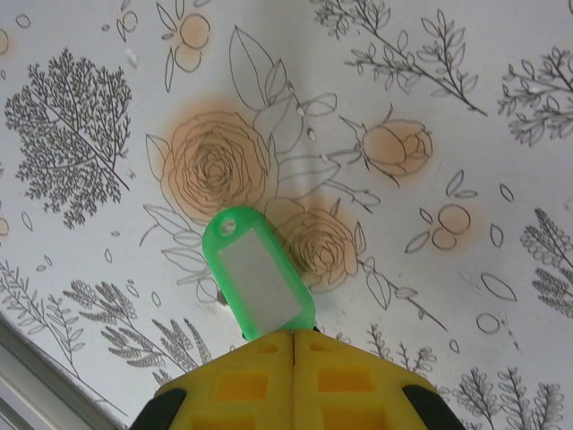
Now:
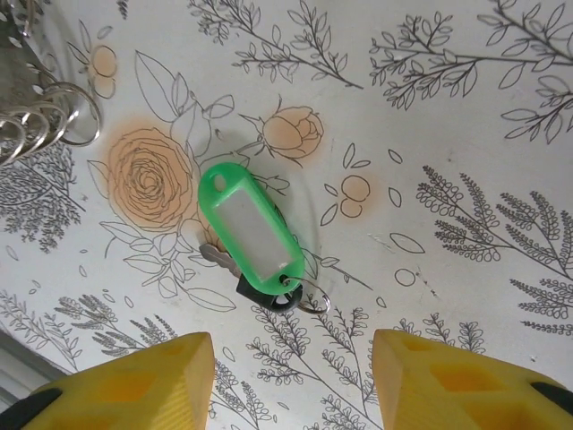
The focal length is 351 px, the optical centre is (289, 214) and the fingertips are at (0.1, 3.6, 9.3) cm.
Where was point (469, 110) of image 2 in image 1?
out of view
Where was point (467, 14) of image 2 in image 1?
out of view
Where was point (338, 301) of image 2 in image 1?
[405, 337]
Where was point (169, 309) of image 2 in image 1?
[203, 315]
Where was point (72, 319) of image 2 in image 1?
[81, 307]
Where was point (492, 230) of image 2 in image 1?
out of view
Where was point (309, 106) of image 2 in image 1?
[422, 122]
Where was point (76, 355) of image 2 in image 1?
[76, 348]
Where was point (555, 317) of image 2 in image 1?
out of view
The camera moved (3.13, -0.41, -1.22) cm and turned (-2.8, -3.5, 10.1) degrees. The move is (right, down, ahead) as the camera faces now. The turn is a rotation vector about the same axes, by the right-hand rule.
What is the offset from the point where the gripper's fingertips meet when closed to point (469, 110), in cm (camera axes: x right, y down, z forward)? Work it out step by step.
Match in image 1: out of view, so can't triangulate
Depth ≈ 9.4 cm
Right of the camera = (x − centre x) × depth / focal length = (469 − 289) × 9.4 / 351 = 4.8 cm
Down from the camera = (y − centre y) × depth / focal length = (110 − 214) × 9.4 / 351 = -2.8 cm
From the fingertips = (right, down, depth) − fingertips = (4.8, -2.8, 9.4) − (0.1, 3.6, 9.3) = (4.7, -6.4, 0.1) cm
Is that point where the fingertips would close? no
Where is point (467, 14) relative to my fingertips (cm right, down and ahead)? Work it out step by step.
Match in image 1: out of view, so can't triangulate
Depth ≈ 8.9 cm
Right of the camera = (x − centre x) × depth / focal length = (467 − 289) × 8.9 / 351 = 4.5 cm
Down from the camera = (y − centre y) × depth / focal length = (14 − 214) × 8.9 / 351 = -5.1 cm
From the fingertips = (right, down, depth) − fingertips = (4.5, -5.1, 8.9) − (0.1, 3.6, 9.3) = (4.4, -8.7, -0.4) cm
Is that point where the fingertips would close? no
